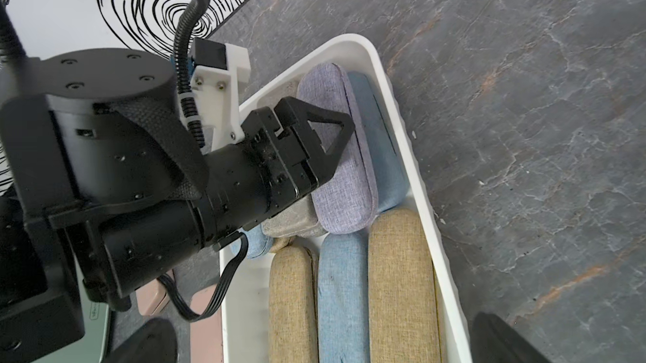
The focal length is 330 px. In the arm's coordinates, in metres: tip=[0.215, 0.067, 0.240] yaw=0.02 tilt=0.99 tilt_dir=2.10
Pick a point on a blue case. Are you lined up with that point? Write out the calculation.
Blue case: pixel (380, 149)
Spot straight below the gripper: (493, 297)
Gap right in the picture ≈ -0.074 m
Gap up in the picture ≈ 0.125 m
Picture right, in the arm's axes = (cos(yaw), sin(yaw)) = (cos(0.02), sin(0.02)) = (1.000, 0.020)
Picture up, in the arm's axes = (-sin(yaw), cos(yaw)) = (-0.020, 1.000)
Move = gap right × picture right + gap up × picture up = -0.074 × (1.000, 0.020) + 0.125 × (-0.020, 1.000) = (-0.076, 0.124) m
Goal = tip + move = (0.215, 0.067) + (-0.076, 0.124) = (0.139, 0.191) m
Distance to move = √((-0.076)² + 0.124²) = 0.145 m
Lined up (within 0.02 m)? 0.145 ≥ 0.02, so no
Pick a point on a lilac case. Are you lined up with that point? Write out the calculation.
Lilac case: pixel (345, 196)
Spot straight below the gripper: (493, 297)
Gap right in the picture ≈ -0.098 m
Gap up in the picture ≈ 0.079 m
Picture right, in the arm's axes = (cos(yaw), sin(yaw)) = (cos(0.02), sin(0.02)) = (1.000, 0.020)
Picture up, in the arm's axes = (-sin(yaw), cos(yaw)) = (-0.020, 1.000)
Move = gap right × picture right + gap up × picture up = -0.098 × (1.000, 0.020) + 0.079 × (-0.020, 1.000) = (-0.100, 0.077) m
Goal = tip + move = (0.215, 0.067) + (-0.100, 0.077) = (0.115, 0.144) m
Distance to move = √((-0.100)² + 0.077²) = 0.126 m
Lined up (within 0.02 m)? 0.126 ≥ 0.02, so no
